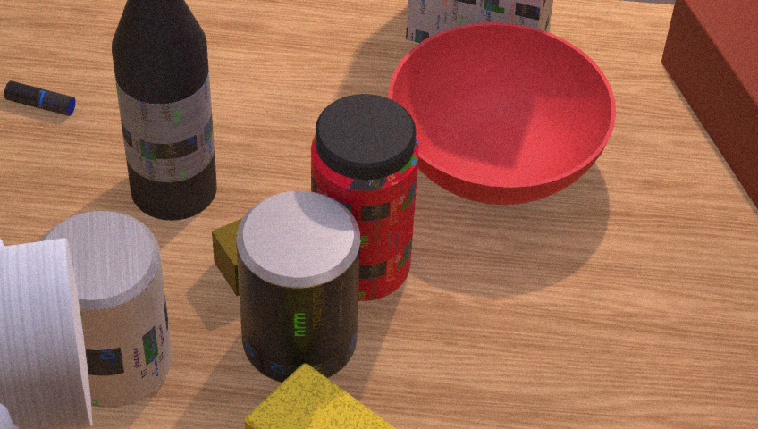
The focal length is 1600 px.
Is the battery @ [39, 98] further back in the scene than the can @ [298, 283]? Yes or no?
Answer:
Yes
Determine whether point [195, 147] is located at a distance greater than 40 centimeters from the camera. Yes or no?
Answer:
Yes
quick q: the bowl @ [504, 111] under 50 centimeters from the cam? Yes or no?
Answer:
No
Depth reading at point [603, 12]? Tell me briefly.
Answer:
124.6 centimeters from the camera.
Taking 200 centimeters as the threshold, is point [644, 62] beyond it from the camera? Yes or no?
Answer:
No
Compute the depth of point [306, 133] in camera coordinates. Tell me briefly.
Answer:
115.4 centimeters or so.
